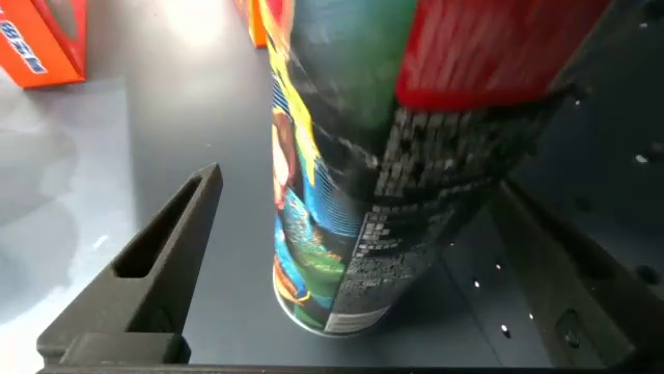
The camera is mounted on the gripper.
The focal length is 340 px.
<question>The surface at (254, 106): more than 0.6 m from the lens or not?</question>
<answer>no</answer>
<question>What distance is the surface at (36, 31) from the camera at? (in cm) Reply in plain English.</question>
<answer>The surface at (36, 31) has a depth from the camera of 21.7 cm.</answer>
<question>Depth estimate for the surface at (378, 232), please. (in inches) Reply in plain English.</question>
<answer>The estimated depth of the surface at (378, 232) from the camera is 3.1 in.</answer>
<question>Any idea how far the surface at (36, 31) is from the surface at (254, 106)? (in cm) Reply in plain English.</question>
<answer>distance from the surface at (36, 31) to the surface at (254, 106) is roughly 14.2 cm</answer>
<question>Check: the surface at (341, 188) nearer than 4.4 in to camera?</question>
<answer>yes</answer>
